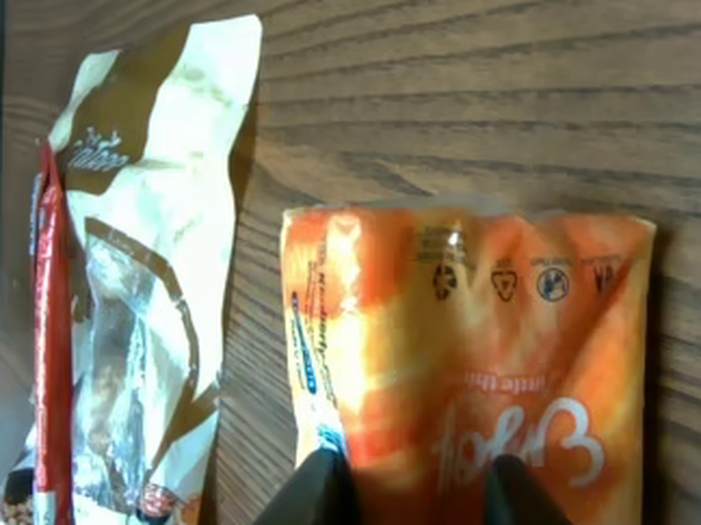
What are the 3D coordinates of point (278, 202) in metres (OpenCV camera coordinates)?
(-0.020, -0.017, 0.202)

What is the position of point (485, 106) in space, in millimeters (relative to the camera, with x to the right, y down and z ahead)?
(27, -31, 136)

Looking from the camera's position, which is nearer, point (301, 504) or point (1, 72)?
point (301, 504)

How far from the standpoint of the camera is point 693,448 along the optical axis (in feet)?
0.34

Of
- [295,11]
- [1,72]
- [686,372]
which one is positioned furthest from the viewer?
[1,72]

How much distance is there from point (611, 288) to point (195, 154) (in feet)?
0.48

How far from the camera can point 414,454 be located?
89 millimetres

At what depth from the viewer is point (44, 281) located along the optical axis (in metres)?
0.26

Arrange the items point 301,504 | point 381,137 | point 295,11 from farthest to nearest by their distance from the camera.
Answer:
point 295,11 > point 381,137 > point 301,504

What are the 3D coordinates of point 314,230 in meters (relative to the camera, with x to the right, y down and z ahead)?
(-0.004, -0.004, 0.093)

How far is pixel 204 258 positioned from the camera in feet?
0.74

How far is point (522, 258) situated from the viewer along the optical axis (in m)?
0.09

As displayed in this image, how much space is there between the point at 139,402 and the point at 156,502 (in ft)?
0.10

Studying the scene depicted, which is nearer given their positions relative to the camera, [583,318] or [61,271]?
[583,318]

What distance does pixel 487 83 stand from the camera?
0.443 ft

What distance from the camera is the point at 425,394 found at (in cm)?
9.0

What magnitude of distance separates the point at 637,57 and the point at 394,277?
0.190 ft

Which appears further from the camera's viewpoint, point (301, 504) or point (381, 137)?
point (381, 137)

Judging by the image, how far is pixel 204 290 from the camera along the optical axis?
227 mm

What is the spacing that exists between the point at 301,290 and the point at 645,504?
67 mm

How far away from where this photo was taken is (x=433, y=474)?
0.09 m

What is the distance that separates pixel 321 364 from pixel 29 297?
1.304 feet
